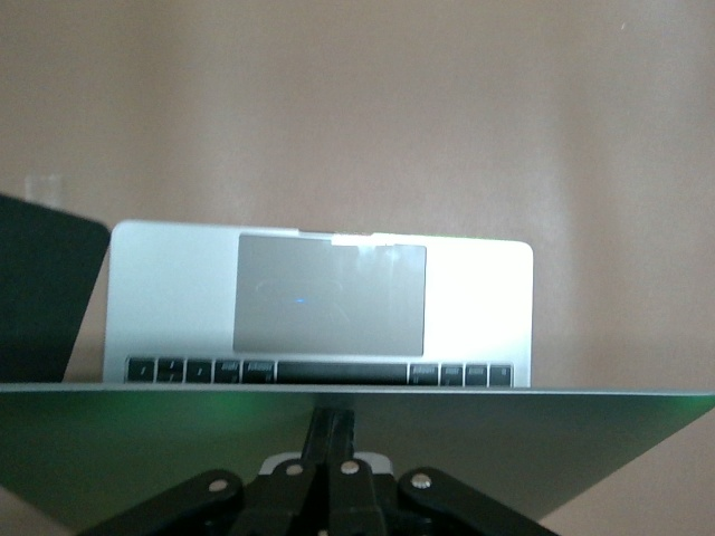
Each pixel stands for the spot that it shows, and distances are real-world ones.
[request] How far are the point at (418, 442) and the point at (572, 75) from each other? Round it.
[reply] 32 centimeters
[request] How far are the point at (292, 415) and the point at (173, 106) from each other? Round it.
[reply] 25 centimeters
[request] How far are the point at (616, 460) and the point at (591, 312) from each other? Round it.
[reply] 15 centimeters
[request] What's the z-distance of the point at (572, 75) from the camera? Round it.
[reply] 35 centimeters
